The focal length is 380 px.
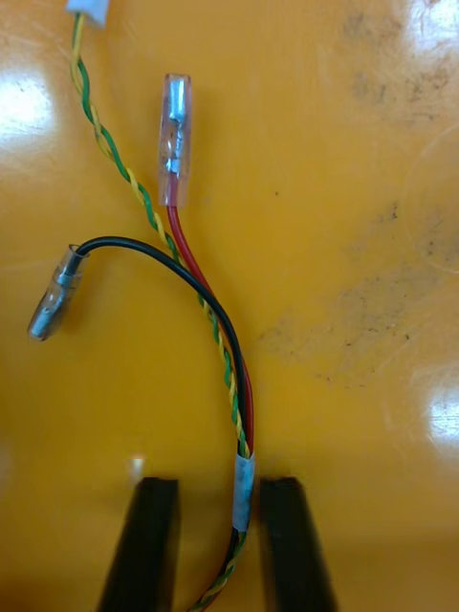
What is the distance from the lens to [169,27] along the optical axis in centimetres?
6.9

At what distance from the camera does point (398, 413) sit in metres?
0.094

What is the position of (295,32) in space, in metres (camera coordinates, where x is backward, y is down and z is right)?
(-0.070, -0.051, 0.014)

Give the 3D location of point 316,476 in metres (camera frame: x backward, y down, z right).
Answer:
(-0.100, 0.045, 0.025)

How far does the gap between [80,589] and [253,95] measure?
141mm

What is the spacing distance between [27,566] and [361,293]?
12.1 cm

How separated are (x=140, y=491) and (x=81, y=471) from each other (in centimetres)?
1.7

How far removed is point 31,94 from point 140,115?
0.85 inches

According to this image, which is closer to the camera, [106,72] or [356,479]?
[106,72]

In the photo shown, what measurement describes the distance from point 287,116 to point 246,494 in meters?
0.090

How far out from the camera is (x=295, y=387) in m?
0.092

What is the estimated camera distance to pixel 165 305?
0.281 ft

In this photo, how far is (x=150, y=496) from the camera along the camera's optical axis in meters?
0.094

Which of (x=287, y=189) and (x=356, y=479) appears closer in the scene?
(x=287, y=189)

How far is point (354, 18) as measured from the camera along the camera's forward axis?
0.069 meters

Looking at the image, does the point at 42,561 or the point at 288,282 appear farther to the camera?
the point at 42,561

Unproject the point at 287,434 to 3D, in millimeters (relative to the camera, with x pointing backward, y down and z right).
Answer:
(-96, 33, 17)

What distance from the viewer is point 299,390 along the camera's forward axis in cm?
9.2

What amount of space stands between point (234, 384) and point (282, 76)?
2.59 inches

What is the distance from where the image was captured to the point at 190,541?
107 mm

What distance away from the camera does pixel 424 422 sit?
9.4cm
